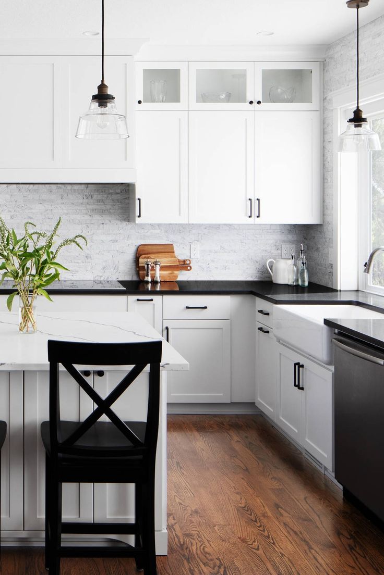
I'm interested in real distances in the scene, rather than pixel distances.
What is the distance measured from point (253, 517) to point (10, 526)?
105 cm

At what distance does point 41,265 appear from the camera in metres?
2.75

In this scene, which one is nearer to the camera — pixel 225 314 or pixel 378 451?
pixel 378 451

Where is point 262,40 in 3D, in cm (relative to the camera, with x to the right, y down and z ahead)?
(49, -173, 422)

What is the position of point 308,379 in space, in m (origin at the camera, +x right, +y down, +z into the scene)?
(0.63, 0.50, 3.27)

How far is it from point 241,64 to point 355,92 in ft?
3.05

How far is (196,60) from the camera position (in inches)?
172

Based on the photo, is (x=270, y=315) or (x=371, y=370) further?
(x=270, y=315)

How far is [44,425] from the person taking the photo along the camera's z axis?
226cm

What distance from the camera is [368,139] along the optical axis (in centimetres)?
287

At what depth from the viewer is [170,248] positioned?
15.7 ft

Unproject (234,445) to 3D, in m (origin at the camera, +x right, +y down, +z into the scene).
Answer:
(0.26, 0.96, 3.67)

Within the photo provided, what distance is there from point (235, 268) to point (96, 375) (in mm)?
2694

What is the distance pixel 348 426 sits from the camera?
2721 millimetres

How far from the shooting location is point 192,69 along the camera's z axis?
438cm

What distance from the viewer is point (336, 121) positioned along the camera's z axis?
167 inches

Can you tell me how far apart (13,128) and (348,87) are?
2.32 meters

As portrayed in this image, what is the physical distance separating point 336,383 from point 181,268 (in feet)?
7.15

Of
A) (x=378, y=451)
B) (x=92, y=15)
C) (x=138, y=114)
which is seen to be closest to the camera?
(x=378, y=451)

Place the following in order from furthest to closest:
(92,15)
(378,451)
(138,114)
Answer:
1. (138,114)
2. (92,15)
3. (378,451)

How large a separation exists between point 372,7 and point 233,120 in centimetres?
129

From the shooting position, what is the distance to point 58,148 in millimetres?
4285

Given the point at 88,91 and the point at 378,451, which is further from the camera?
the point at 88,91
